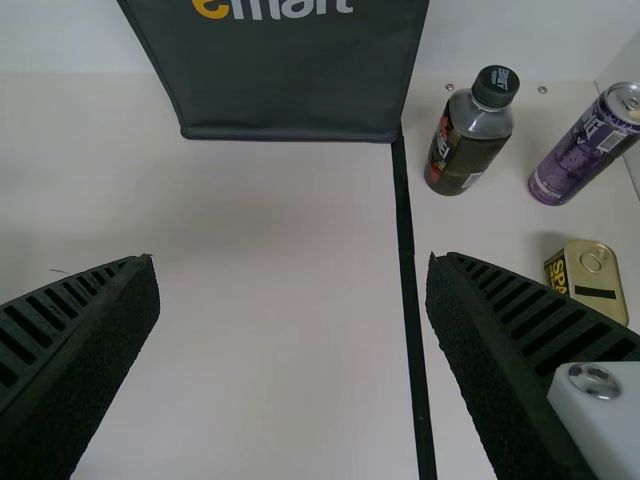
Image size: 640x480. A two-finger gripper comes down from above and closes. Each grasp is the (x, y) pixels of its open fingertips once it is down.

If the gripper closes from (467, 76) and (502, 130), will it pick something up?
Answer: Yes

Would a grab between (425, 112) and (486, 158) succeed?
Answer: No

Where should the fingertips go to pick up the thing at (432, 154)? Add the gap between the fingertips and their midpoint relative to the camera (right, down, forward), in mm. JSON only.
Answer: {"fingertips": [[453, 84], [516, 124]], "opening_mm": 75, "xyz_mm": [164, -137, 393]}

